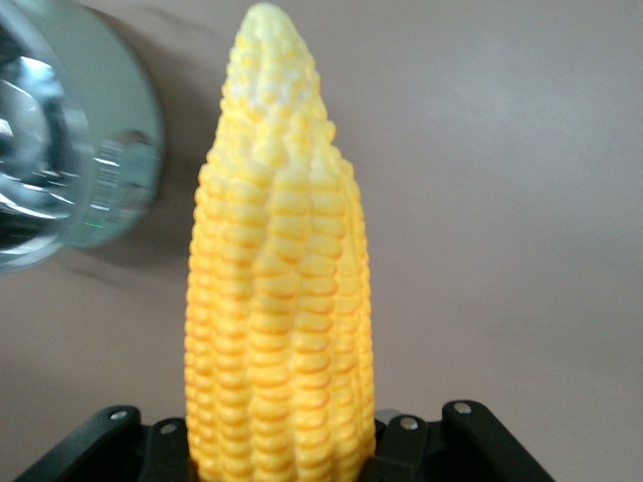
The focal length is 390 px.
Q: In terms of distance to the camera, which is greater: the shiny steel pot wall located at <90, 151> or the corn located at <277, 300>? Tell me briefly.
A: The shiny steel pot wall, I'd say.
Q: So how far away from us is point <164, 200> in this picture? Report lengths in inches. Tell me briefly.
A: Point <164, 200> sits about 17.4 inches away.
Q: farther from camera: point <422, 298> or point <324, 421>? Tell me briefly.
A: It would be point <422, 298>.
Q: How far off is the shiny steel pot wall located at <90, 151> from point <151, 261>? Report lengths in inches. Tell me briefly.
A: Around 8.0 inches, point to point.
